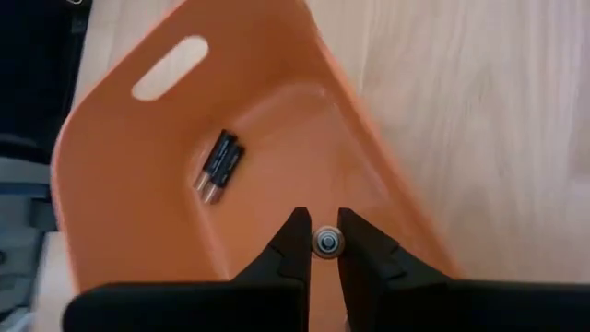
Q: Tell me whether the spot at pixel (x=106, y=232) is closer to the camera than the spot at pixel (x=197, y=261).
A: yes
Q: How far is the spot at pixel (x=346, y=65) from me, looking through this camera? Report lengths in cm. Just the number.
A: 17.7
Q: How far into the scene is the orange tray at (x=130, y=195), counting from the camera? Report lengths in cm. Just the number.
A: 17.1
Q: Of the two, the spot at pixel (x=323, y=217) and the spot at pixel (x=468, y=246), which one is farther back?
A: spot at pixel (x=323, y=217)
Q: Which lies at a shorter distance from the camera: the spot at pixel (x=87, y=51) or the spot at pixel (x=314, y=108)?
A: spot at pixel (x=314, y=108)
